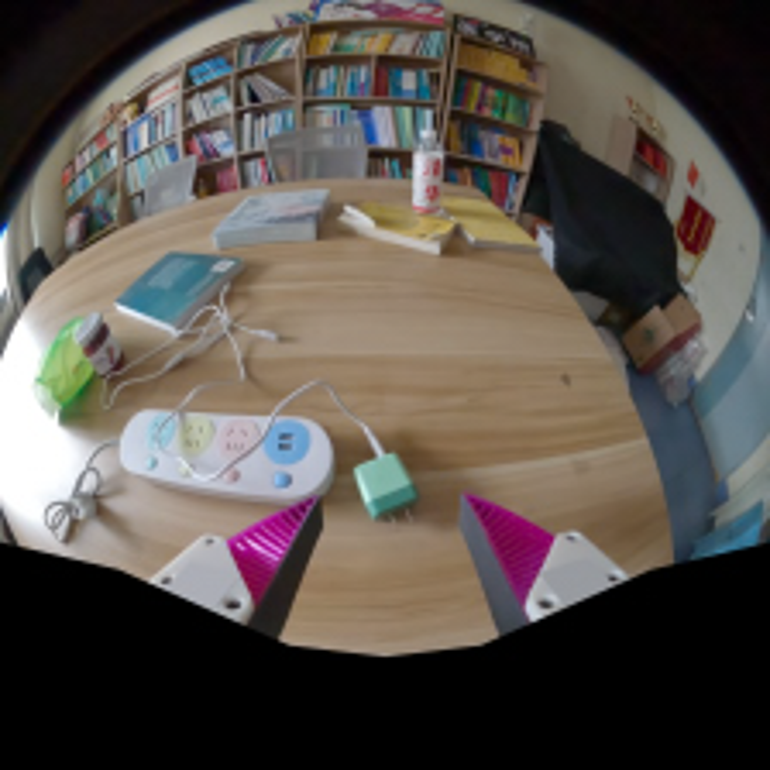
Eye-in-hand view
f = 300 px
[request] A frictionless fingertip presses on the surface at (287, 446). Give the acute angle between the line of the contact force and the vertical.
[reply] 1 deg
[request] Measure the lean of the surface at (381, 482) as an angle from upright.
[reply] 80 deg
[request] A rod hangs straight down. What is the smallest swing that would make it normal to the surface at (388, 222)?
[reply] 1 deg
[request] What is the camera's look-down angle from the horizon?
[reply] 54 deg
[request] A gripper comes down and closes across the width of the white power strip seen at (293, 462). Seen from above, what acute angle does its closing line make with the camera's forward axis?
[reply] 2 deg
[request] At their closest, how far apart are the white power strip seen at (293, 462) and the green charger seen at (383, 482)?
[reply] 0.017 m
